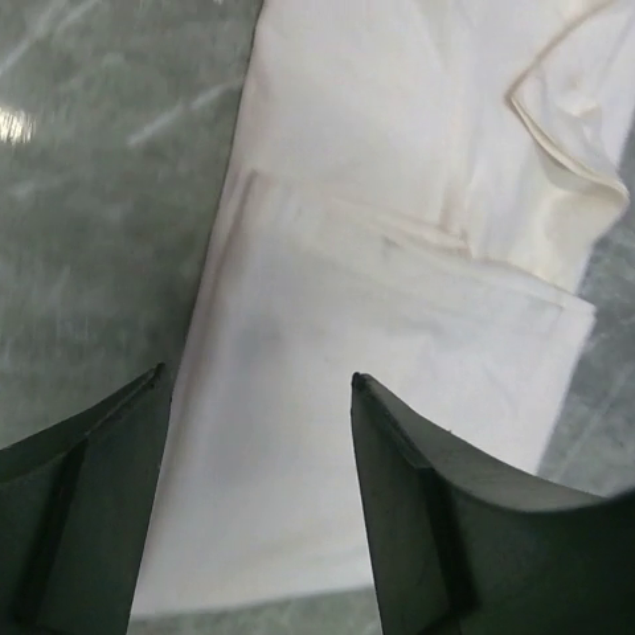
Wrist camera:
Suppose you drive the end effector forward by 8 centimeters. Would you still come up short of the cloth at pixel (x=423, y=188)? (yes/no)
yes
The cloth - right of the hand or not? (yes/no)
yes
